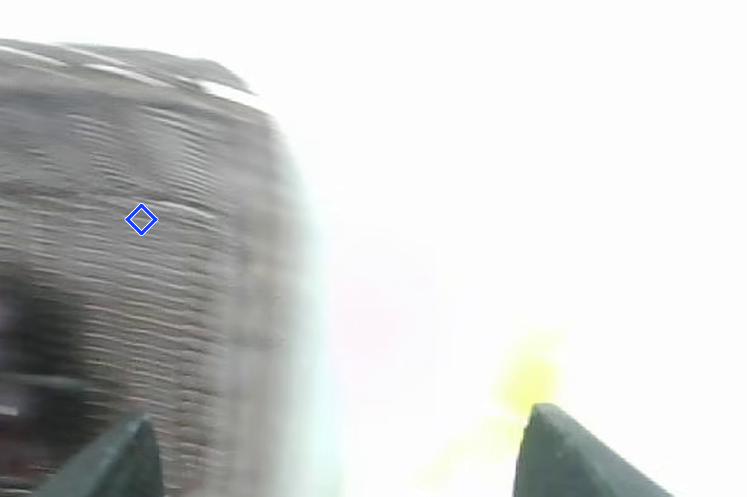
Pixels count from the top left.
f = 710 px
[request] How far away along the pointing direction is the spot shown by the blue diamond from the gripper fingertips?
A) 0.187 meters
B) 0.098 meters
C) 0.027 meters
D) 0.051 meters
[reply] A)
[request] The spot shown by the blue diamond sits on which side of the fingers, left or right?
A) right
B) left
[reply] B)
